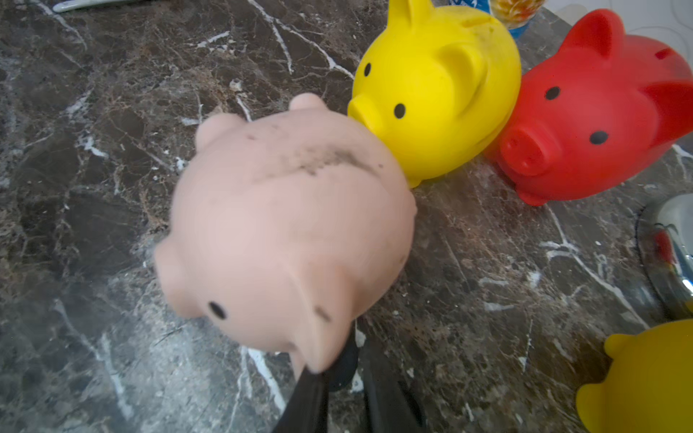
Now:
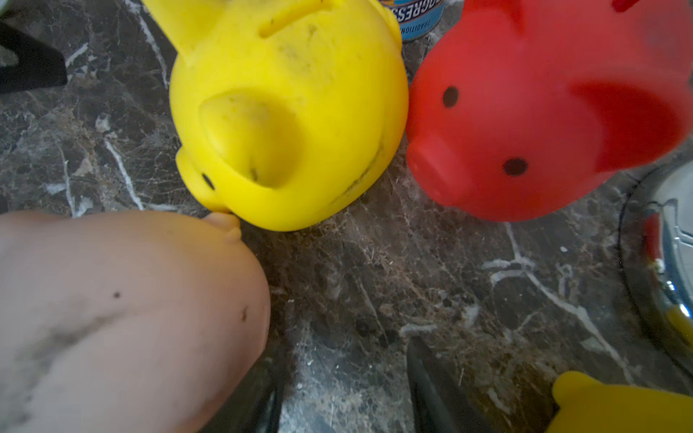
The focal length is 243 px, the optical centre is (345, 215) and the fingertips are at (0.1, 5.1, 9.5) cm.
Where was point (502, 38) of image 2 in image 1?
[592, 61]
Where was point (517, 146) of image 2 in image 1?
[601, 123]
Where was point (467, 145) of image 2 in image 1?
[561, 124]
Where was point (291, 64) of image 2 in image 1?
[481, 44]
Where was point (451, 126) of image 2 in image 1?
[550, 111]
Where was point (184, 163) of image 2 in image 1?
[364, 103]
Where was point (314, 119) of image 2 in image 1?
[490, 78]
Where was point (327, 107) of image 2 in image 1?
[496, 74]
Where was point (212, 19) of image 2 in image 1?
[431, 10]
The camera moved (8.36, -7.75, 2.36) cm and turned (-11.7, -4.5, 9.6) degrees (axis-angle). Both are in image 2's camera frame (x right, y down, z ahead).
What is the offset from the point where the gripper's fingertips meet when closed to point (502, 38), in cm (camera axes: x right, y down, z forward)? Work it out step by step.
Match in image 1: (592, 61)
Lens distortion: small
Without the rotation = (592, 61) rotated by (11.7, 4.5, -9.6) degrees = (650, -100)
Disparity in x = 650 - 502 = 148 px
Pixels from centre = 650 - 345 = 305 px
Depth = (focal length · move right - pixels from centre · move ahead) / disparity = (243 · 8.36 - 305 · 2.36) / 148 = (2031.48 - 719.8) / 148 = 1311.68 / 148 = 8.9 cm
Right of the camera ≈ 5.8 cm
Down from the camera ≈ -6.0 cm
From the fingertips = (right, down, depth) - fingertips = (5.8, -6.0, 8.9) - (0.1, 5.1, 9.5) = (5.7, -11.1, -0.6) cm
If I closed now, would that point be between the fingertips? no
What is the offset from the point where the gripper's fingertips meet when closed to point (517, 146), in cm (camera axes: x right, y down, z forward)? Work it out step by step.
Match in image 1: (601, 123)
Lens distortion: small
Without the rotation = (601, 123) rotated by (11.7, 4.5, -9.6) degrees = (657, -9)
Disparity in y = -9 - 146 = -155 px
Pixels from centre = -9 - 215 = -224 px
Depth = (focal length · move down - pixels from centre · move ahead) / disparity = (243 · (-7.75) - (-224) · 2.36) / (-155) = (-1883.25 - (-528.64)) / (-155) = -1354.61 / (-155) = 8.7 cm
Right of the camera ≈ 6.2 cm
Down from the camera ≈ -2.3 cm
From the fingertips = (right, down, depth) - fingertips = (6.2, -2.3, 8.7) - (0.1, 5.1, 9.5) = (6.1, -7.4, -0.8) cm
If I closed now, would that point be between the fingertips? no
